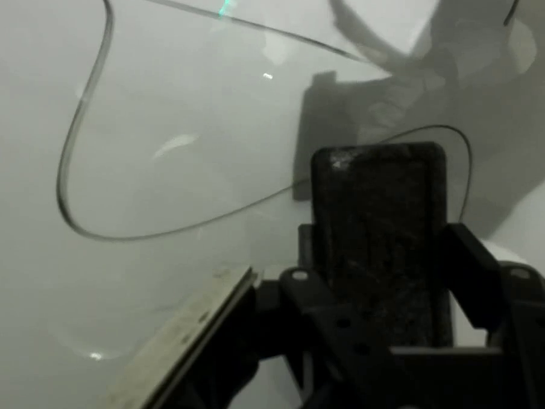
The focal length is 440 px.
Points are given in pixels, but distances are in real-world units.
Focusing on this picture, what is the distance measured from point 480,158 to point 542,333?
0.238 metres

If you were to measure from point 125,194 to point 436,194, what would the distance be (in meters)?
0.182

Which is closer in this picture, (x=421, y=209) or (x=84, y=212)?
(x=421, y=209)

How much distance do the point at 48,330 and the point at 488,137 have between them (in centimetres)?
30.8

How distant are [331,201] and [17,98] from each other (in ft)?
0.631

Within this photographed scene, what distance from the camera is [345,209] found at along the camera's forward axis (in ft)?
0.507

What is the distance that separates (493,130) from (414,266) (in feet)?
0.626

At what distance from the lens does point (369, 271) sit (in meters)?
0.153

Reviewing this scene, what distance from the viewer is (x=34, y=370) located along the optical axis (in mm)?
277

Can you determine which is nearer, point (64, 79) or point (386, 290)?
point (386, 290)

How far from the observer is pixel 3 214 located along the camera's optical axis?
0.855 feet

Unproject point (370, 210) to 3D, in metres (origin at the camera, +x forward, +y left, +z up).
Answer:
(0.154, -0.035, -0.002)

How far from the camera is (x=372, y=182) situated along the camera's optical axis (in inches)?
6.08

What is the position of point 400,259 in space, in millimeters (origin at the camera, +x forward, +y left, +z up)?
(152, -45, -19)

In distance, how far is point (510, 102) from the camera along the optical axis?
29.2cm

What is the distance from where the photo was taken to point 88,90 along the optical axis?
254 millimetres

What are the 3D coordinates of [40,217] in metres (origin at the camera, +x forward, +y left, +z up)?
(0.264, 0.132, -0.007)

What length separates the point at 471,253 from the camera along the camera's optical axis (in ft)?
0.429

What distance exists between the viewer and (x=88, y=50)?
0.819 ft

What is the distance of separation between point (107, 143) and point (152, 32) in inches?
2.61
